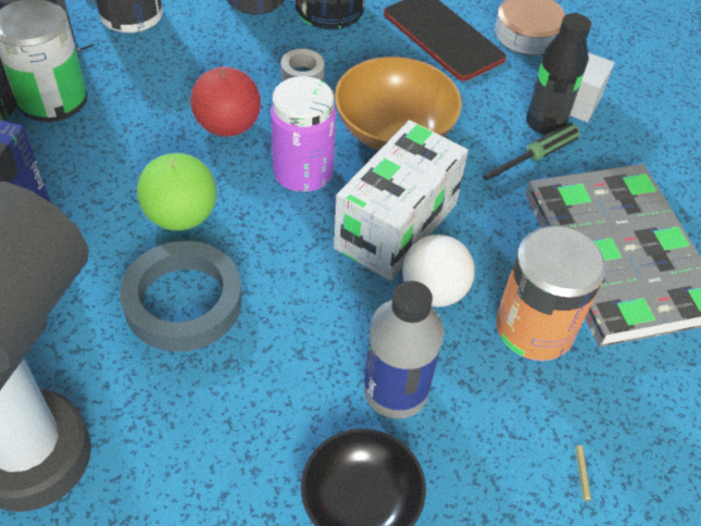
### Along the viewing direction, how far away is the phone at [445, 36]?
A: 51.5 centimetres
B: 103.3 centimetres
B

### Determine the distance from the phone at [445, 36] to the bottle at [560, 75].
A: 12.1 centimetres
B: 33.7 centimetres
C: 20.2 centimetres
D: 7.3 centimetres
C

### Report the depth value at the bottle at [560, 75].
A: 60.6 centimetres
B: 88.1 centimetres
B

